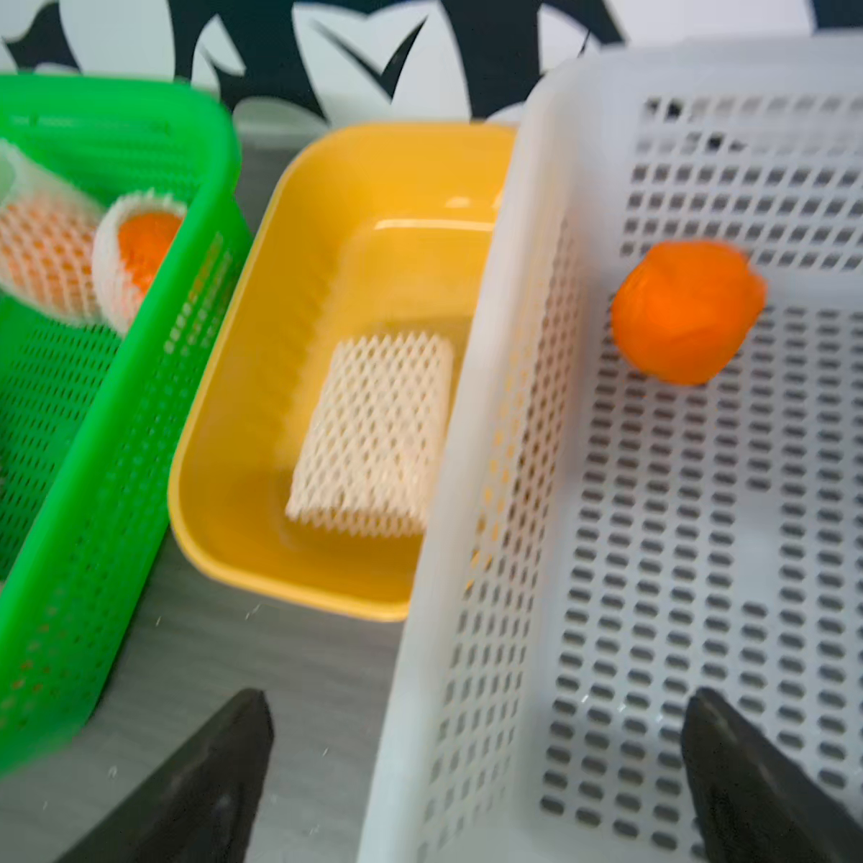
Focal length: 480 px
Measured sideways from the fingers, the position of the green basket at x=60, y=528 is 18 cm to the left.
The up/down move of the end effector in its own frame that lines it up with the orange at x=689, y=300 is 4 cm up.
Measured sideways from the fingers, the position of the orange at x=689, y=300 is 9 cm to the right.
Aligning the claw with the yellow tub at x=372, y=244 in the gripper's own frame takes 8 cm to the left and 5 cm up.
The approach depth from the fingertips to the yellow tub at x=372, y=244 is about 29 cm.
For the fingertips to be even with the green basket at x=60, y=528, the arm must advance 10 cm.
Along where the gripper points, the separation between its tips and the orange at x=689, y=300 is 16 cm.
